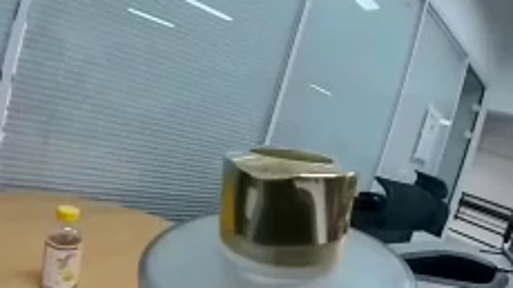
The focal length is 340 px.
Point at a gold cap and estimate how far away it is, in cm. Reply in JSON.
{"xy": [286, 202], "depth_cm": 6.1}
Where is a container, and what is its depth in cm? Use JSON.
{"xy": [63, 244], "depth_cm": 55.0}
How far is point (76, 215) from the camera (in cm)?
56.7
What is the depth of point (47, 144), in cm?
100.6
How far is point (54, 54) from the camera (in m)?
0.94
